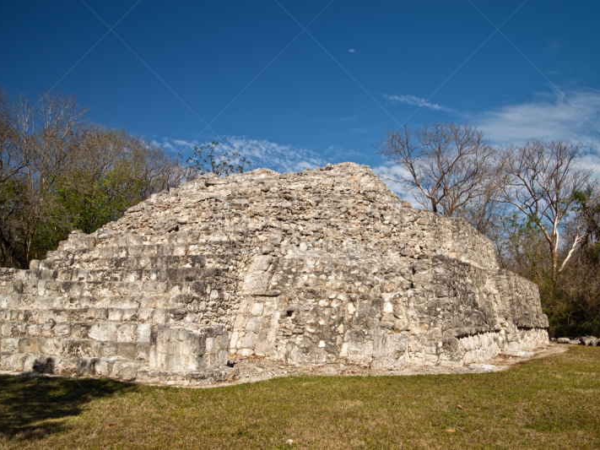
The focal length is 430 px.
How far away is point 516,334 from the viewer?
1497 centimetres

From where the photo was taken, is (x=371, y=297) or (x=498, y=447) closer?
(x=498, y=447)

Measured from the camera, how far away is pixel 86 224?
22.1 meters

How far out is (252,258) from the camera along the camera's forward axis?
38.0ft

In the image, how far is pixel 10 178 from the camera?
71.5 feet

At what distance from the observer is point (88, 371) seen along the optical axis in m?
8.61

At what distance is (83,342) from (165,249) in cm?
295

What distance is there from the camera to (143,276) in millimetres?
10425

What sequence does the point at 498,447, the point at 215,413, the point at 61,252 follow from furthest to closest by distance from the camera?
the point at 61,252 > the point at 215,413 > the point at 498,447

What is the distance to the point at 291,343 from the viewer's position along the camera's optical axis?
9.89m

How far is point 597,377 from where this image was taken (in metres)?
10.2

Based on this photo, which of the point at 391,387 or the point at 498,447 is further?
the point at 391,387

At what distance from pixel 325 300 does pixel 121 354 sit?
15.2ft

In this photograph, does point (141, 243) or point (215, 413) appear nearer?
point (215, 413)

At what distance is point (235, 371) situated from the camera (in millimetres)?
8590

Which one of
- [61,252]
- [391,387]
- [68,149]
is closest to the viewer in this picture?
[391,387]

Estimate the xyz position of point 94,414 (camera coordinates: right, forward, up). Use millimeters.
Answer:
(-2993, 6288, -2762)

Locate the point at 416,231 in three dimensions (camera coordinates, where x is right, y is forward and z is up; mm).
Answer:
(3497, 12824, -203)

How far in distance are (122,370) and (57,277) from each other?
15.6 feet

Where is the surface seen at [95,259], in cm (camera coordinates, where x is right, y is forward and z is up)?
(-563, 1193, -96)

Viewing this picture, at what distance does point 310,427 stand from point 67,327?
22.0ft

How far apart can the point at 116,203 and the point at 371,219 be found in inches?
614

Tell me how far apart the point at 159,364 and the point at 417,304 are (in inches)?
238
